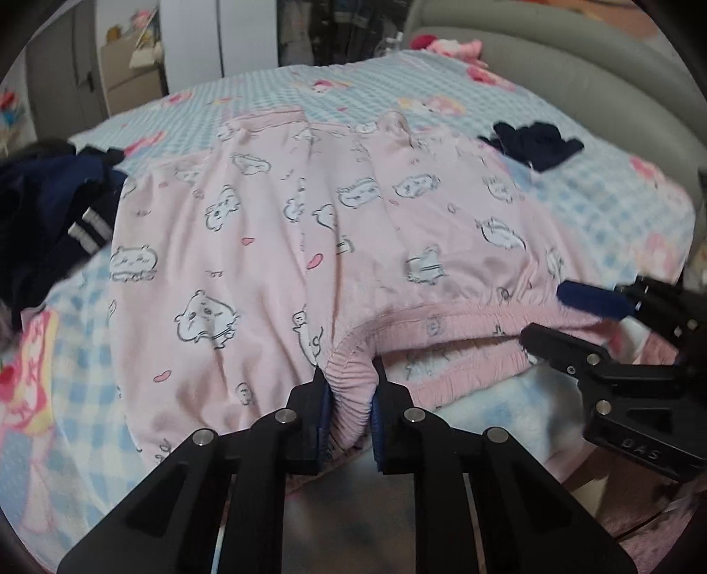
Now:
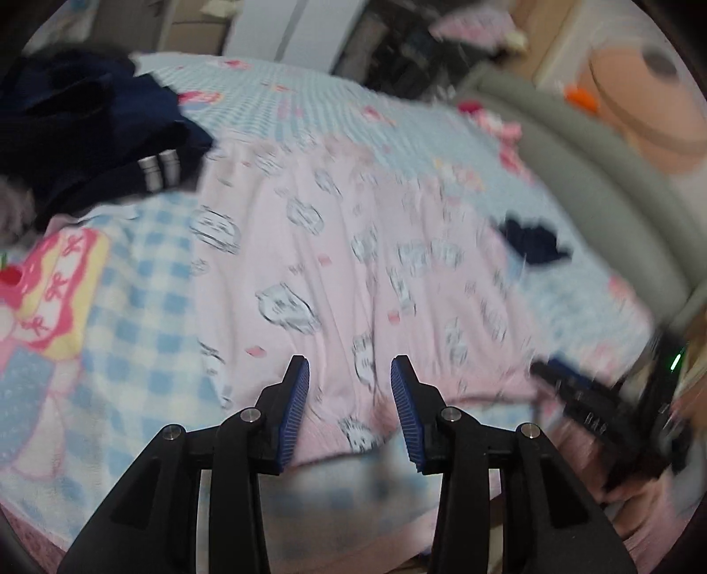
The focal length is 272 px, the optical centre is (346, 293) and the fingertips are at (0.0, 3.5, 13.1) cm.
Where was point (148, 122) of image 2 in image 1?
[65, 196]
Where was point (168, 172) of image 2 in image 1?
[97, 229]
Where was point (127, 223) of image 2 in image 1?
[76, 292]
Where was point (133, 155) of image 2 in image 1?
[63, 230]
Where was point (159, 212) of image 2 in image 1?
[98, 269]
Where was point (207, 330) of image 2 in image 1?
[116, 371]
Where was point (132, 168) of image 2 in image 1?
[67, 241]
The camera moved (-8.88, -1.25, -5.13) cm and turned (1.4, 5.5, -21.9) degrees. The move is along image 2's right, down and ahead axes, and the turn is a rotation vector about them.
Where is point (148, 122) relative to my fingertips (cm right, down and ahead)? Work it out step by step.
In image 1: (65, 196)
Lens distortion: too large to triangulate
Depth by eye ≈ 14.6 cm
Right of the camera ≈ -16.4 cm
Down from the camera ≈ -14.2 cm
Offset = (right, down, depth) − fingertips = (-16.4, -14.2, 14.6) − (0.0, 3.5, 13.1) = (-16.4, -17.7, 1.5) cm
Between the fingers? no
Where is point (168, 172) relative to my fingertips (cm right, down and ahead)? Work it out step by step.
In image 1: (97, 229)
Lens distortion: too large to triangulate
Depth by eye ≈ 17.3 cm
Right of the camera ≈ -14.7 cm
Down from the camera ≈ -10.0 cm
Offset = (right, down, depth) − fingertips = (-14.7, -10.0, 17.3) − (0.0, 3.5, 13.1) = (-14.7, -13.5, 4.2) cm
Between the fingers? no
